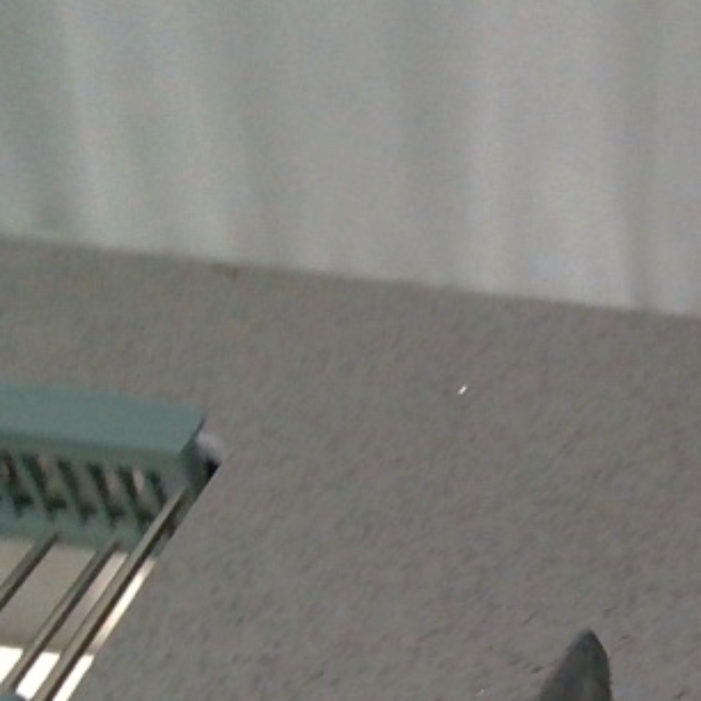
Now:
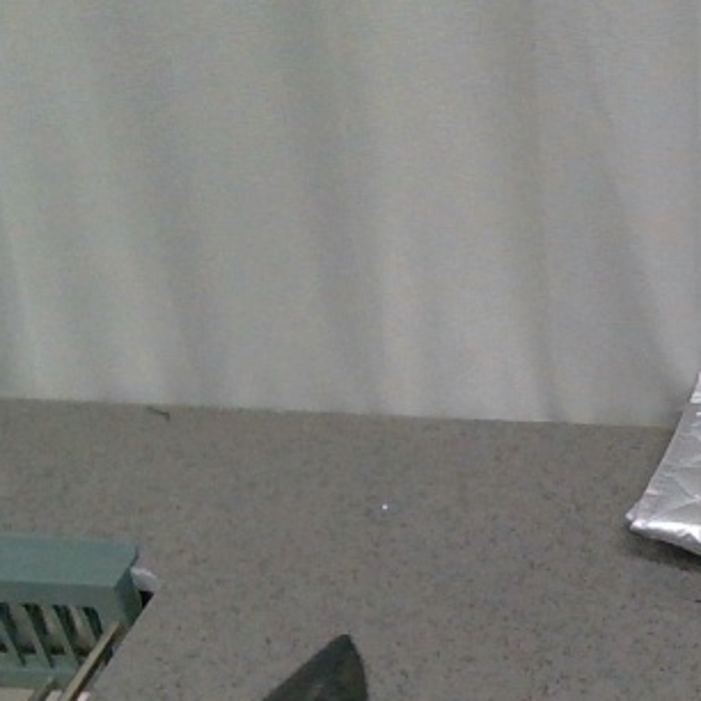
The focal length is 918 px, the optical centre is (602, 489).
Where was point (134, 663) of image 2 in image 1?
[200, 536]
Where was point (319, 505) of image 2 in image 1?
[394, 381]
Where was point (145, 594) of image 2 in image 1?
[211, 464]
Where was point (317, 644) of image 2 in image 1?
[391, 531]
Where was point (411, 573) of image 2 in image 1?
[490, 463]
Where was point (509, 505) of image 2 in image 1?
[595, 397]
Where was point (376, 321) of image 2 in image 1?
[462, 186]
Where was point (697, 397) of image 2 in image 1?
out of view
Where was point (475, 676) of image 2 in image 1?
[558, 580]
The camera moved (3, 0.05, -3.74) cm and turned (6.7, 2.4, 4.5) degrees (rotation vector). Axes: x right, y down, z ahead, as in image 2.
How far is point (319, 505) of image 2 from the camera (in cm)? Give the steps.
In image 1: (394, 381)
Lens distortion: small
Without the rotation = (394, 381) rotated by (-6.7, -2.4, -4.5) degrees = (351, 506)
Disparity in x = 351 - 319 = 32 px
Pixels from centre = 351 - 602 = -251 px
Depth = (focal length × move right - pixels from centre × move ahead) / disparity = (918 × 3 - (-251) × (-3.74)) / 32 = (2754 - 938.74) / 32 = 1815.26 / 32 = 56.7 cm
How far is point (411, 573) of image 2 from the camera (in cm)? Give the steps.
In image 1: (490, 463)
Lens distortion: small
Without the rotation = (490, 463) rotated by (-6.7, -2.4, -4.5) degrees = (453, 581)
Disparity in x = 453 - 411 = 42 px
Pixels from centre = 453 - 602 = -149 px
Depth = (focal length × move right - pixels from centre × move ahead) / disparity = (918 × 3 - (-149) × (-3.74)) / 42 = (2754 - 557.26) / 42 = 2196.74 / 42 = 52.3 cm
